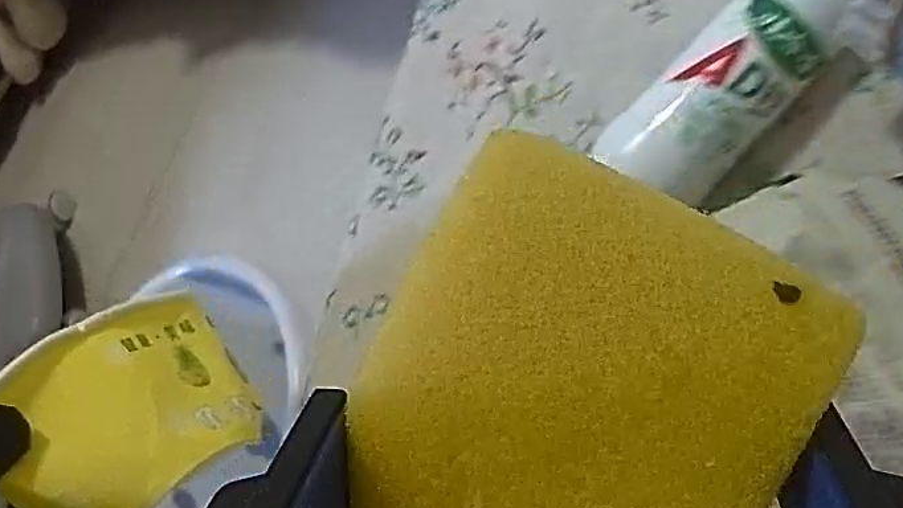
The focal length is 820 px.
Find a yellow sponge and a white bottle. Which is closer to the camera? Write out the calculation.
Yellow sponge: pixel (591, 389), depth: about 10.0 cm
White bottle: pixel (752, 61), depth: about 24.3 cm
Compare the depths: 10.0 < 24.3
Answer: yellow sponge
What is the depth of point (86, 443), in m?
0.23
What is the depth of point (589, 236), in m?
0.10
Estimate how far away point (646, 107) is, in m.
0.25
